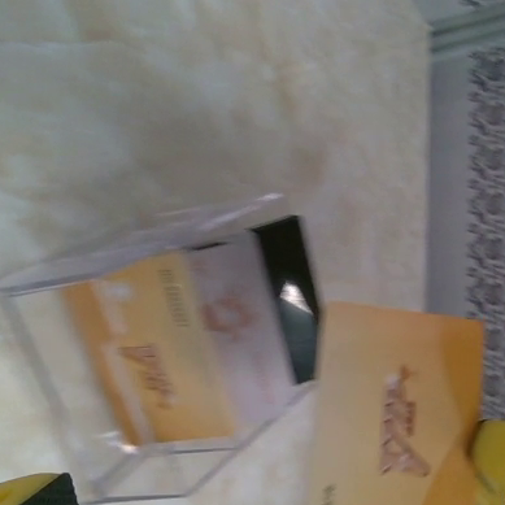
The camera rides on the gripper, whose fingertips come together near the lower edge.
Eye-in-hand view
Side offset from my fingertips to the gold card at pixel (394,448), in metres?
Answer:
It comes to 0.031 metres right.
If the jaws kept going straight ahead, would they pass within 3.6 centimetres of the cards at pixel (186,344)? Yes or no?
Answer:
no
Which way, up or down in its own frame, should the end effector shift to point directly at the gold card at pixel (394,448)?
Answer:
It's down.
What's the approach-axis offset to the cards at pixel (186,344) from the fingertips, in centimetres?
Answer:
11.3 centimetres ahead.
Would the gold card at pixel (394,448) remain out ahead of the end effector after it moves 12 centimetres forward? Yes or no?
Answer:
no
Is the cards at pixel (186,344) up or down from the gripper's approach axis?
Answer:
It's down.
